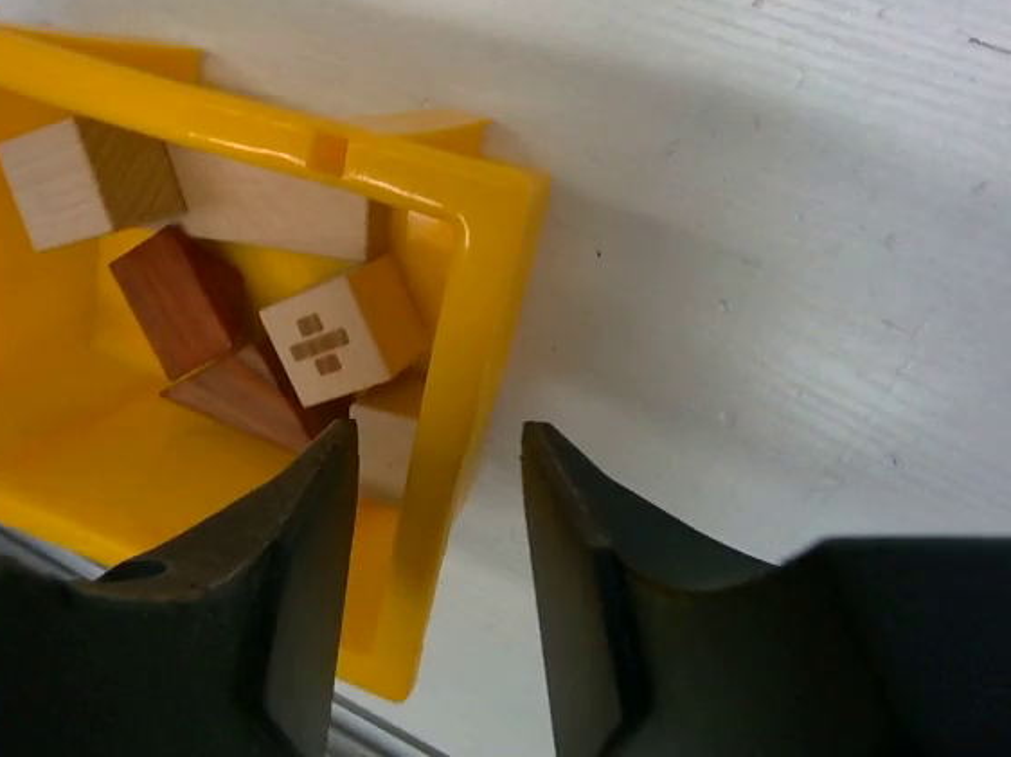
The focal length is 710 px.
Prompt: From the camera's view, which of the two is not the rightmost: the pale tan wood block at (349,333) or the reddish-brown block at (186,293)?
Response: the reddish-brown block

Prompt: Suppose the reddish-brown block at (186,293) and the pale tan wood block at (349,333) swapped positions. From the camera's view, which side of the reddish-brown block at (186,293) would the pale tan wood block at (349,333) sit on, right or left?
Response: left

Prompt: Measuring x from the photo's centre, increasing to the right, is the yellow bin at (62,443)'s horizontal error positive or negative?
Response: negative

